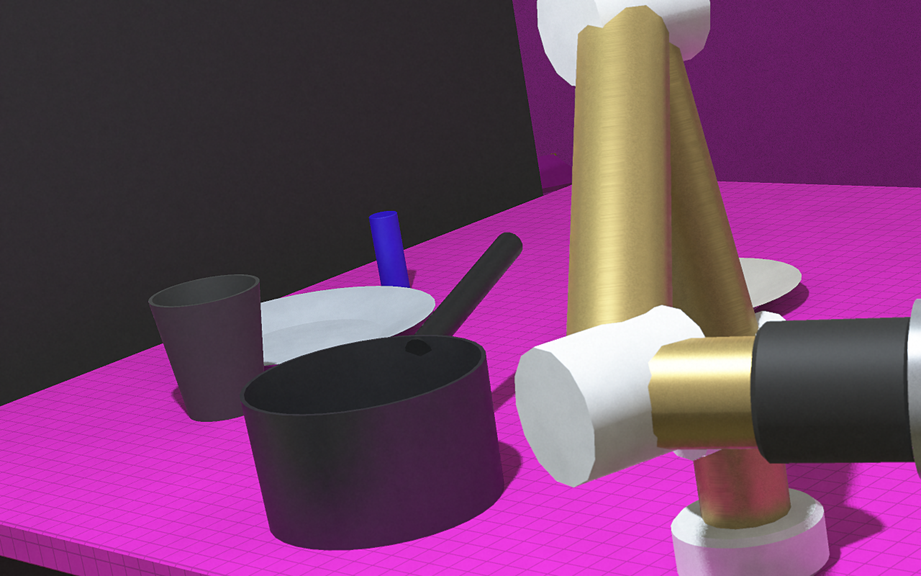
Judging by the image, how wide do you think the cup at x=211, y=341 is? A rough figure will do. 8cm
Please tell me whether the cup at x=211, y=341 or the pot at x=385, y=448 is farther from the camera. the cup
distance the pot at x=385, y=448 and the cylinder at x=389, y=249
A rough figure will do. 66cm
